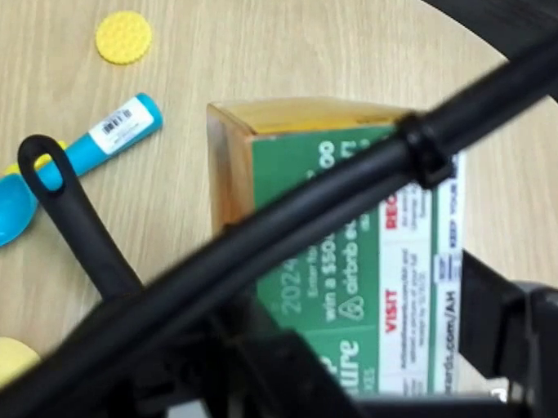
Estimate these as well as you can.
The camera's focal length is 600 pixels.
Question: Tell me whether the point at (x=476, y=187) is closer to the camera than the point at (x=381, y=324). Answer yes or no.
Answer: No

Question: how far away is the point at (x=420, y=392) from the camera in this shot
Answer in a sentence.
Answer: It's about 5.9 inches away.

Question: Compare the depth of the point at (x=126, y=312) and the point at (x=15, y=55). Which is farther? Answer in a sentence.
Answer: I think the point at (x=15, y=55).

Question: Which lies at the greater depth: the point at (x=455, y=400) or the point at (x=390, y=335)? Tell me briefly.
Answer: Probably the point at (x=390, y=335).

